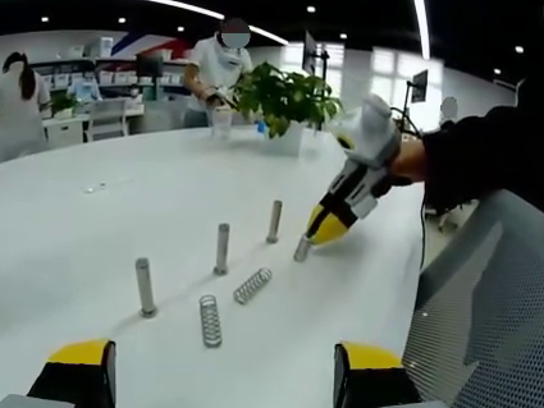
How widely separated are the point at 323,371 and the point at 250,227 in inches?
10.08

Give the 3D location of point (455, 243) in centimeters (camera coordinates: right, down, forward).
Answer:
(26.1, 5.0, 31.6)

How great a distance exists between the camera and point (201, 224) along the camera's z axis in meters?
0.39

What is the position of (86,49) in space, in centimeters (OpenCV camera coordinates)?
(-351.1, -320.2, 378.5)

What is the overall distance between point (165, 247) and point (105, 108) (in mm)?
3011

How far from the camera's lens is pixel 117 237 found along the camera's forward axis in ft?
1.06

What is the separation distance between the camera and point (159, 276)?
265mm

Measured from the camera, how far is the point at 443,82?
3953mm

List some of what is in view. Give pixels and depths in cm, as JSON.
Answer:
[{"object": "springs", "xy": [210, 321], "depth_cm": 21.5}]

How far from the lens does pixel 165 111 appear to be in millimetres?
2950

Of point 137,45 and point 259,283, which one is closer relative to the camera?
point 259,283

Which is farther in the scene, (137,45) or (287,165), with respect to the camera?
(137,45)

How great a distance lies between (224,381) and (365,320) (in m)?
0.15

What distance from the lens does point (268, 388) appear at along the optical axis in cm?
16.6

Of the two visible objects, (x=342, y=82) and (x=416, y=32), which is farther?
(x=342, y=82)

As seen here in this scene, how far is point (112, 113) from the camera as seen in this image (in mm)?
2587

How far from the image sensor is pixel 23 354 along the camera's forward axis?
0.12 metres

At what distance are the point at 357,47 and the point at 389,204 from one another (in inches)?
210.19
